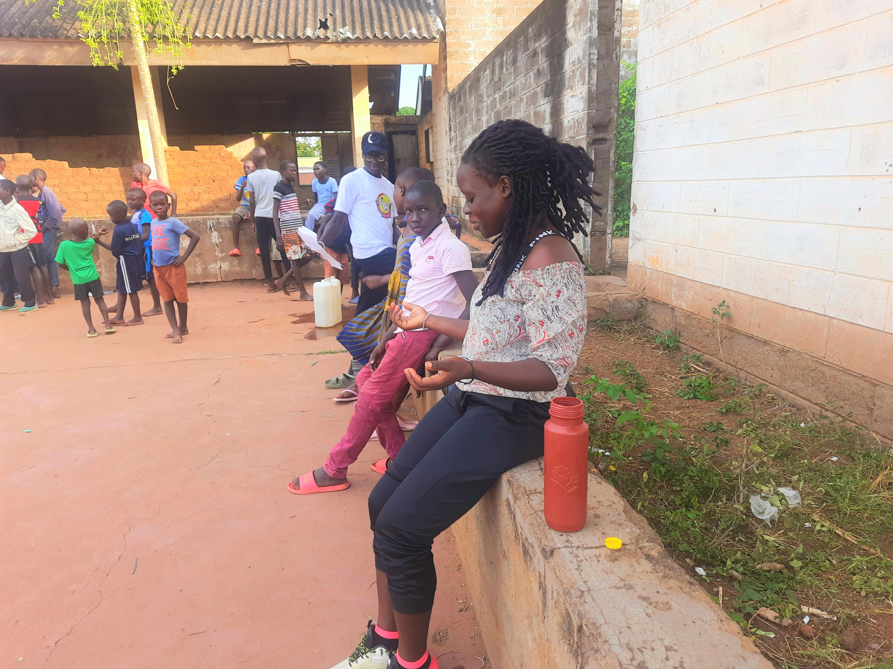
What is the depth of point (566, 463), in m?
1.47
